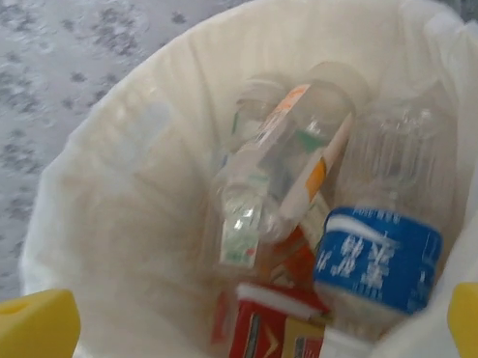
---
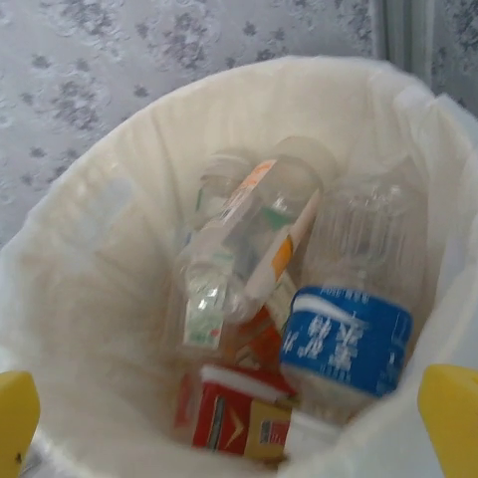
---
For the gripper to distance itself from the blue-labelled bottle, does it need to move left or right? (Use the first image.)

Left

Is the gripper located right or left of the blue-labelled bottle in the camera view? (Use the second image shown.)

Left

